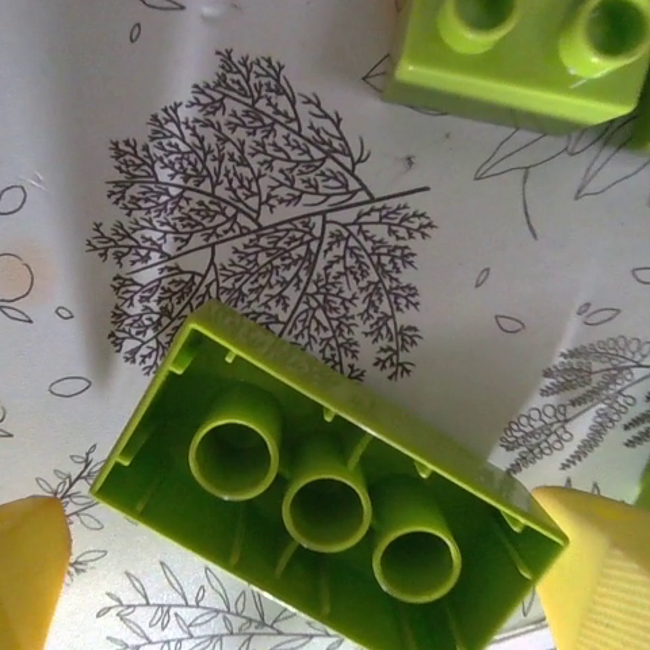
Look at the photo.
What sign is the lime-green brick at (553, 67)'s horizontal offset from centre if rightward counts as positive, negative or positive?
Positive.
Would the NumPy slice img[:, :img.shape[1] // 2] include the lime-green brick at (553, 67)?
No.
